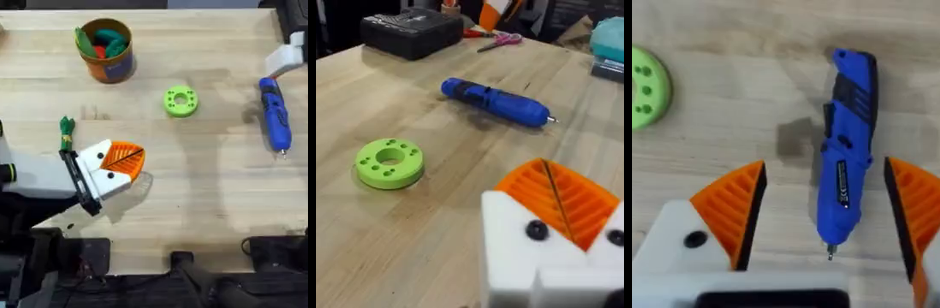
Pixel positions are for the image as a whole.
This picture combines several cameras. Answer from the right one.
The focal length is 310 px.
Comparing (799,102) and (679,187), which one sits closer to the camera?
(799,102)

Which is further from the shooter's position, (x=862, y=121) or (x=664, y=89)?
(x=664, y=89)

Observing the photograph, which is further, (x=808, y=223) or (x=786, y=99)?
(x=808, y=223)

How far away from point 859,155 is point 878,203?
0.272 feet

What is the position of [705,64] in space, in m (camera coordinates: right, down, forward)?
(-0.084, -0.094, 0.338)

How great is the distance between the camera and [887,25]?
314 mm

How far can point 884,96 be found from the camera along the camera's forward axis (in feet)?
1.074

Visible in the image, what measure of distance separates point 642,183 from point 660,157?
0.038 m

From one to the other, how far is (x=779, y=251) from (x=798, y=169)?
0.106 meters

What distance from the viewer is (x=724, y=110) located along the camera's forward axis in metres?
0.346

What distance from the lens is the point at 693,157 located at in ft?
1.182

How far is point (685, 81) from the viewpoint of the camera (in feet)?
1.128

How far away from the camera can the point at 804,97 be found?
33.6 centimetres

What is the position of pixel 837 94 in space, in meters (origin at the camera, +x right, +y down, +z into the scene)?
(0.051, -0.058, 0.301)

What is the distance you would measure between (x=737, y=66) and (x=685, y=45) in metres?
0.057

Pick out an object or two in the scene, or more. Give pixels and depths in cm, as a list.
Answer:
- blue screwdriver [844, 162]: 30.3 cm

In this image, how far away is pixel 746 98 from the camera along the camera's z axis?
341mm

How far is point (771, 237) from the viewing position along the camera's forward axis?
1.228ft
